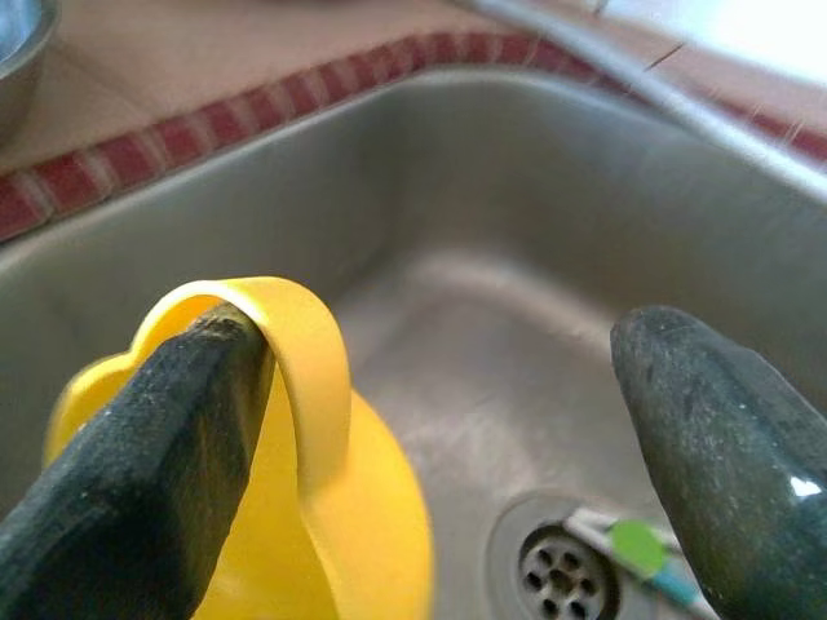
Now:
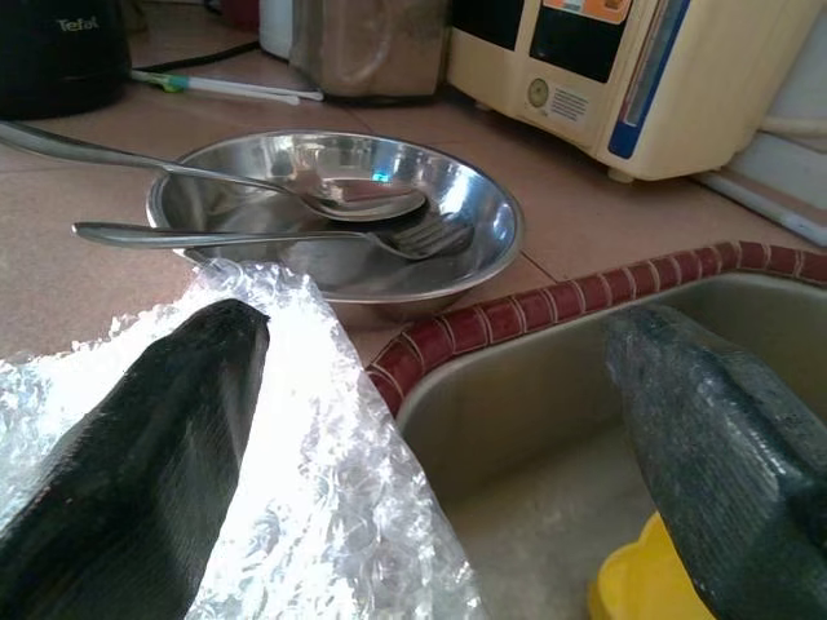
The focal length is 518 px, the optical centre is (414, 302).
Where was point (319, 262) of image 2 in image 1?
out of view
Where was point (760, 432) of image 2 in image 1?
on the gripper
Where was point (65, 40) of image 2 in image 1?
out of view
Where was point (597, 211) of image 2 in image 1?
[250, 26]
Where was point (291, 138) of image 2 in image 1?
out of view
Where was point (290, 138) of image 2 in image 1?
out of view
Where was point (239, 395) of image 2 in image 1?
on the gripper
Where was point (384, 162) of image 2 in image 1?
out of view
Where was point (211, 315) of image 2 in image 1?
on the gripper
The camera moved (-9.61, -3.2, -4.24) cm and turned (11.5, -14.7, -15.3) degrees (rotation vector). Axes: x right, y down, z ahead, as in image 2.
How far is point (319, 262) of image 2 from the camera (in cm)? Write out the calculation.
In image 1: out of view, so can't triangulate
Depth by eye: about 25.0 cm
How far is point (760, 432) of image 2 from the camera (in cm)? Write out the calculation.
In image 1: it moves with the camera, so can't triangulate
Depth by eye: about 6.2 cm
